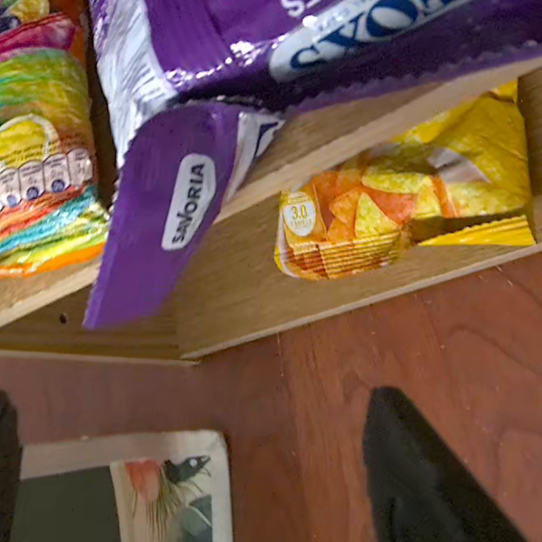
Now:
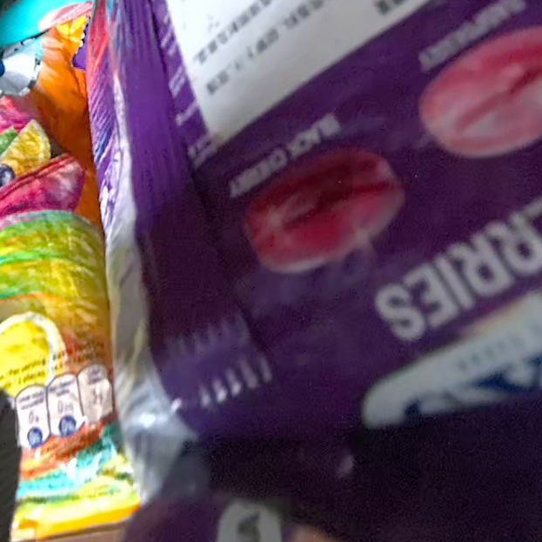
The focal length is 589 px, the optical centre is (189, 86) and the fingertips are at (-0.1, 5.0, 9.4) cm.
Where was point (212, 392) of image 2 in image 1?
[188, 61]
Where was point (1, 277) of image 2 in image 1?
[8, 91]
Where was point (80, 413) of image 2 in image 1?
[68, 178]
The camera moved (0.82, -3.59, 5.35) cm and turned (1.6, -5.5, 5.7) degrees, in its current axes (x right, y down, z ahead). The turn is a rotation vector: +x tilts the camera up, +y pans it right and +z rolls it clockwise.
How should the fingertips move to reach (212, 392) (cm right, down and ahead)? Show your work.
In image 1: (188, 61)
Lens distortion: small
Without the rotation = (188, 61) rotated by (-1.6, 5.5, -5.7) degrees = (243, 75)
Shift in y = 75 − 392 = -317 px
Pixels from centre = 75 − 86 = -11 px
Depth = (focal length × move down − pixels from centre × move ahead) ÷ shift = (589 × (-3.59) − (-11) × 5.35) ÷ (-317) = (-2114.51 − (-58.85)) ÷ (-317) = -2055.66 ÷ (-317) = 6.5 cm
Right of the camera ≈ 0.3 cm
Down from the camera ≈ 3.1 cm
From the fingertips = (right, down, depth) − fingertips = (0.3, 3.1, 6.5) − (-0.1, 5.0, 9.4) = (0.4, -1.9, -2.9) cm
Between the fingers? no
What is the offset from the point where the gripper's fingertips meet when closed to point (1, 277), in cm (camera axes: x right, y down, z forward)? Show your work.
In image 1: (8, 91)
Lens distortion: small, but non-square pixels can throw off triangulation
Depth by eye ≈ 16.0 cm
Right of the camera ≈ -5.1 cm
Down from the camera ≈ 4.9 cm
From the fingertips = (right, down, depth) − fingertips = (-5.1, 4.9, 16.0) − (-0.1, 5.0, 9.4) = (-5.0, -0.1, 6.6) cm
Between the fingers? no
